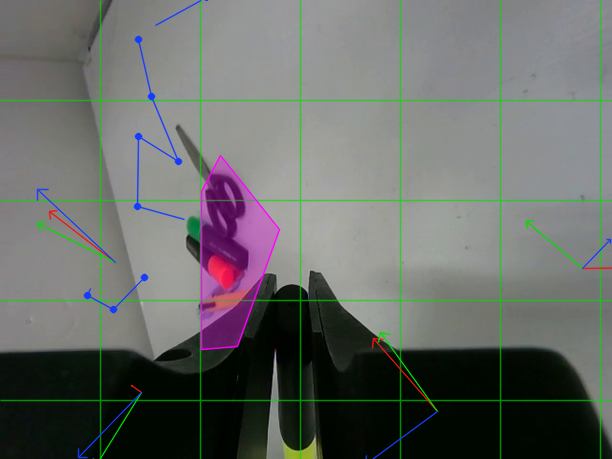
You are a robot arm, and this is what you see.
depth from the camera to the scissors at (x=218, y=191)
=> That's 0.386 meters.
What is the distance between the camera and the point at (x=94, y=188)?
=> Estimated at 0.730 meters.
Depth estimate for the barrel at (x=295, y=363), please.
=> Depth: 0.126 meters.
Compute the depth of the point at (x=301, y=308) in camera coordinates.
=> Roughly 0.129 meters from the viewpoint.
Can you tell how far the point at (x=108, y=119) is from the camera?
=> Depth: 0.631 meters.
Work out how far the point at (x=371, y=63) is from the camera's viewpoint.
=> Maybe 0.229 meters.
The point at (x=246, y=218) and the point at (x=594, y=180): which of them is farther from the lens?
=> The point at (x=246, y=218) is further.
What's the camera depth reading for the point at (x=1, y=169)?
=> Around 0.643 meters.
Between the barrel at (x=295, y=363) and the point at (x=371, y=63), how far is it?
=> Roughly 0.184 meters.
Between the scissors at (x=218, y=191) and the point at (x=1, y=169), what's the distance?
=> approx 0.511 meters
